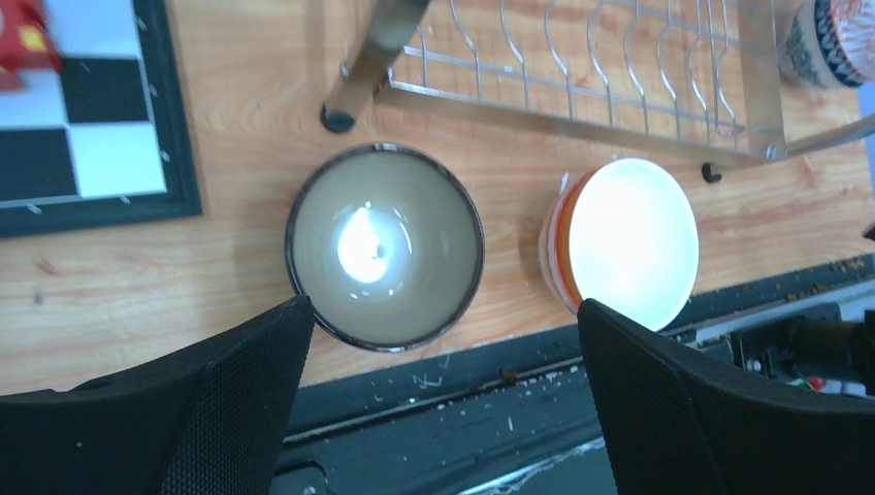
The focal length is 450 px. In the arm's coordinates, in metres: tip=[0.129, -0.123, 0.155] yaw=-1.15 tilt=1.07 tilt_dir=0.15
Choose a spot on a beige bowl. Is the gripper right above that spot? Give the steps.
Beige bowl: at (384, 232)
Where the gripper would land: (351, 308)
Gap right in the picture ≈ 0.023 m
Gap up in the picture ≈ 0.050 m
Picture right, in the arm's axes = (cos(yaw), sin(yaw)) = (cos(-1.15), sin(-1.15)) = (0.408, -0.913)
Picture up, in the arm's axes = (-sin(yaw), cos(yaw)) = (0.913, 0.408)
Move = gap right × picture right + gap up × picture up = 0.023 × (0.408, -0.913) + 0.050 × (0.913, 0.408) = (0.055, -0.001) m
New position = tip + move = (0.129, -0.123) + (0.055, -0.001) = (0.184, -0.124) m
Length of the move = √(0.055² + (-0.001)²) = 0.055 m
Lined up (within 0.02 m)? 0.055 ≥ 0.02, so no
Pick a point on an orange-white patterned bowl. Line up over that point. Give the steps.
Orange-white patterned bowl: at (618, 241)
Where the gripper would land: (351, 308)
Gap right in the picture ≈ 0.213 m
Gap up in the picture ≈ 0.058 m
Picture right, in the arm's axes = (cos(yaw), sin(yaw)) = (cos(-1.15), sin(-1.15)) = (0.408, -0.913)
Picture up, in the arm's axes = (-sin(yaw), cos(yaw)) = (0.913, 0.408)
Move = gap right × picture right + gap up × picture up = 0.213 × (0.408, -0.913) + 0.058 × (0.913, 0.408) = (0.140, -0.171) m
New position = tip + move = (0.129, -0.123) + (0.140, -0.171) = (0.269, -0.294) m
Length of the move = √(0.140² + (-0.171)²) = 0.221 m
Lined up already (within 0.02 m)? 0.221 ≥ 0.02, so no
